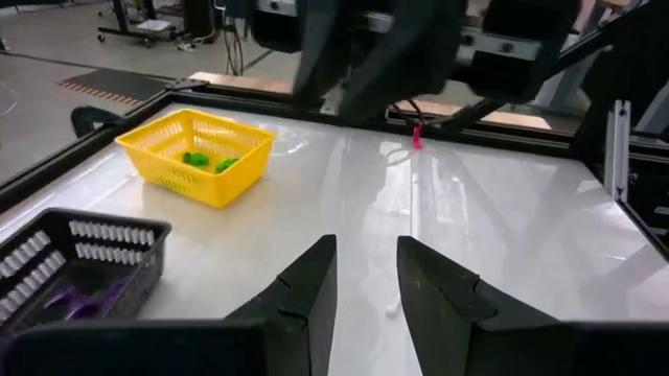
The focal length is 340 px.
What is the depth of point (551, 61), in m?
0.164
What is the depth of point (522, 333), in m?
0.046
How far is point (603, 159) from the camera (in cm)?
51.3
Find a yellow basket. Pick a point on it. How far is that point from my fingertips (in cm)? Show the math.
Where the fingertips would meet: at (368, 250), depth ≈ 11.0 cm
Yellow basket: at (191, 131), depth ≈ 46.9 cm
Forward = object depth - fingertip depth = 46.9 - 11.0 = 35.9 cm
Right of the fingertips ≈ -21.3 cm
Down from the fingertips ≈ -10.3 cm
Straight-line distance = √(forward² + right² + down²) = √(35.9² + (-21.3)² + (-10.3)²) = 43.0 cm
